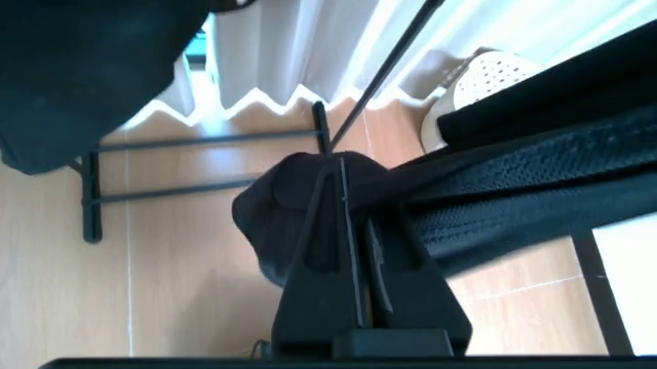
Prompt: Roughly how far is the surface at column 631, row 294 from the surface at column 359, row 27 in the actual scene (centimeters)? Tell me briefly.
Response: Somewhere around 133.4 centimeters.

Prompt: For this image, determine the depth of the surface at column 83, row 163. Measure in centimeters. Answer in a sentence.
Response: That's 99.8 centimeters.

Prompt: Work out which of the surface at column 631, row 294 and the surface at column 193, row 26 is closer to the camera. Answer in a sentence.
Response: The surface at column 193, row 26 is nearer the lens.

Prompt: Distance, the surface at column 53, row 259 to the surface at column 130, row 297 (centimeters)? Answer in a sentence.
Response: They're about 23.6 centimeters apart.

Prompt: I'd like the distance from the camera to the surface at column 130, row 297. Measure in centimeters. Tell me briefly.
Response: Around 96.7 centimeters.

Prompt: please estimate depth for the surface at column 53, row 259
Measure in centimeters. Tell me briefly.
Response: Maybe 94.6 centimeters.

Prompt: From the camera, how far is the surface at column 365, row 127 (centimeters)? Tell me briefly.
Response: Approximately 131.2 centimeters.

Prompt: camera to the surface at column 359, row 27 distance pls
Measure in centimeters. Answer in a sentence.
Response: The depth is 86.6 centimeters.

